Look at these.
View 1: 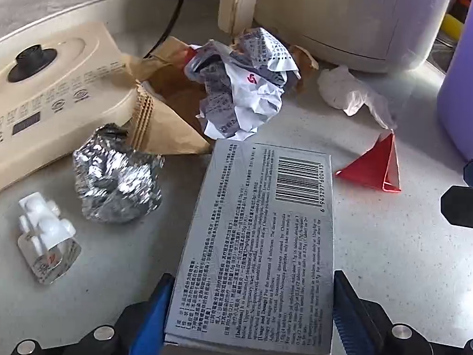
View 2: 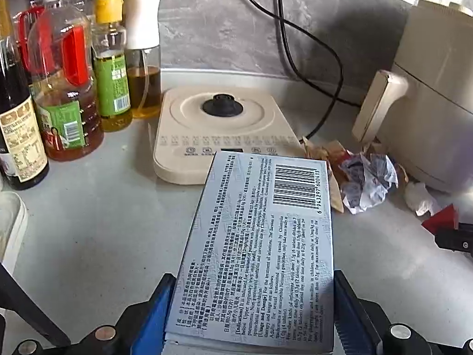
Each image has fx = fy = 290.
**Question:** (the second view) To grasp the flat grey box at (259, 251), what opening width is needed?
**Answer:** ~6.2 centimetres

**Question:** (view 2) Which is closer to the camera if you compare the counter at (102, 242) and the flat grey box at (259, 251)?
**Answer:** the flat grey box

